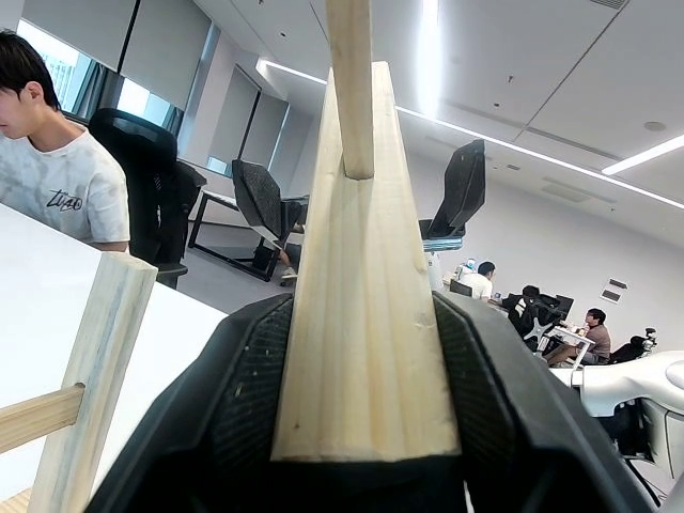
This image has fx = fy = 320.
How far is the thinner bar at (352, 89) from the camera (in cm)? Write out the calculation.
Actual size: about 1.0 cm
Opposite edges: (336, 90), (371, 89)
Size in pixels = sqrt((371 - 336)^2 + (90 - 89)^2) = 35 px
Distance from the camera = focal length * actual size / size in pixels = 320 * 1.0 / 35 = 9.1 cm
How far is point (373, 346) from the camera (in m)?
0.08
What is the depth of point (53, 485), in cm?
21.6
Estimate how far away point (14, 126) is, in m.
0.84
